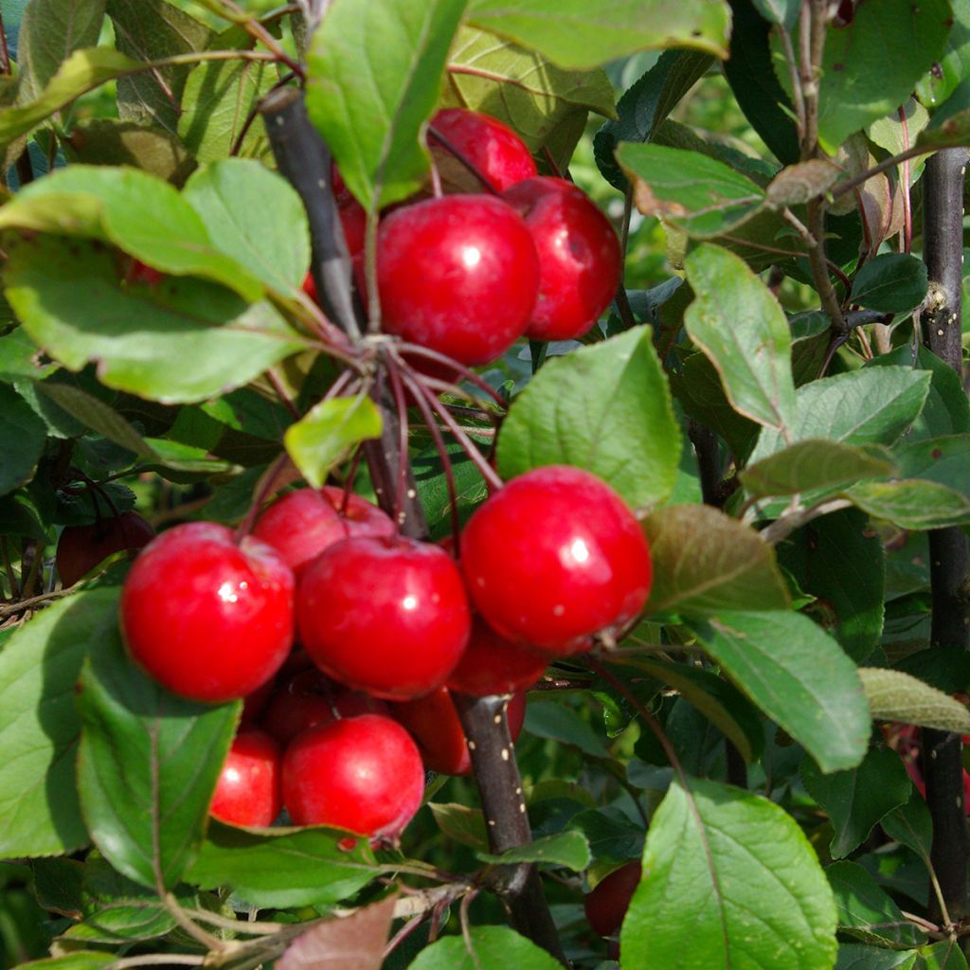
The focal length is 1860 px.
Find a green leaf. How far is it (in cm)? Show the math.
Position in the image: (147, 765)
Edges: (116, 628), (164, 886)
Span in the image = sqrt((164 - 116)^2 + (886 - 628)^2) = 262 px
Physical span ≈ 5.6 cm
Depth = focal length * physical span / span in the image = 1860 * 5.6 / 262 = 39.8 cm
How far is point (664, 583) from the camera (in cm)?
38.7
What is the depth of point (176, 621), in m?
0.369
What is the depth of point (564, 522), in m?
0.362
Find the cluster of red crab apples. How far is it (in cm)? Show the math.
Position in the image: (371, 588)
Edges: (273, 820), (564, 180)
Span in the image = sqrt((564 - 273)^2 + (820 - 180)^2) = 703 px
Physical span ≈ 14.3 cm
Depth = focal length * physical span / span in the image = 1860 * 14.3 / 703 = 37.8 cm
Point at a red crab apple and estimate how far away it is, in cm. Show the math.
Position in the image: (556, 559)
Edges: (460, 546), (651, 572)
Span in the image = sqrt((651 - 460)^2 + (572 - 546)^2) = 193 px
Physical span ≈ 3.8 cm
Depth = focal length * physical span / span in the image = 1860 * 3.8 / 193 = 36.6 cm
